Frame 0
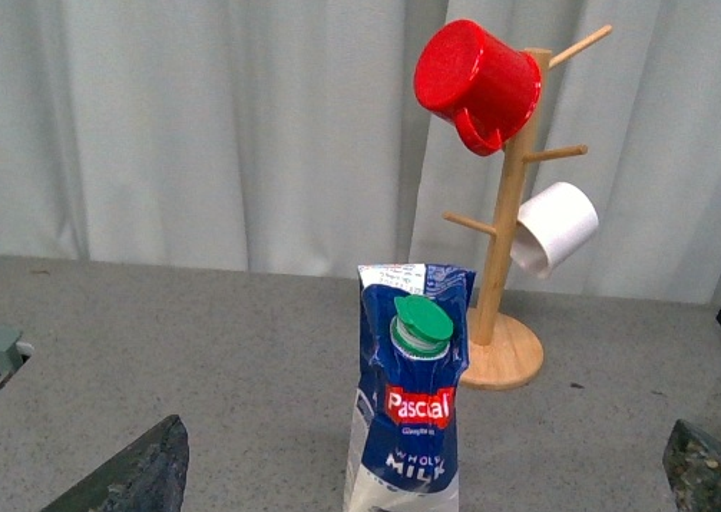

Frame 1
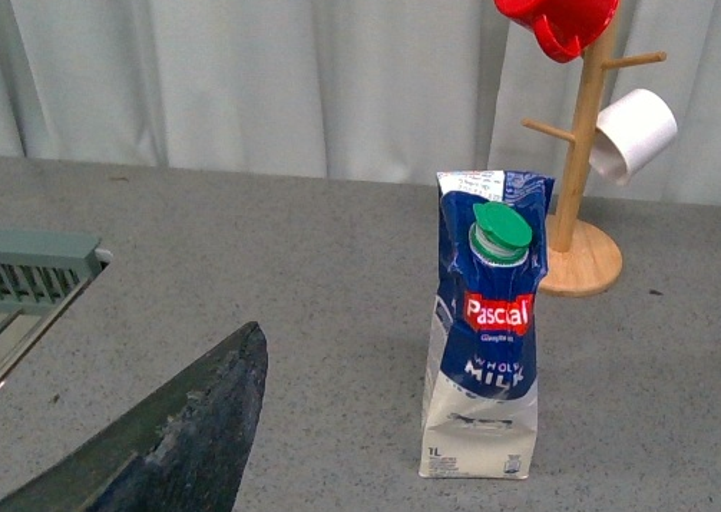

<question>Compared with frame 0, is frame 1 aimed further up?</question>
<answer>No.</answer>
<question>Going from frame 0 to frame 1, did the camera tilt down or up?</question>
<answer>Down.</answer>
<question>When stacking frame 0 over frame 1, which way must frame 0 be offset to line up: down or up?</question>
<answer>Up.</answer>
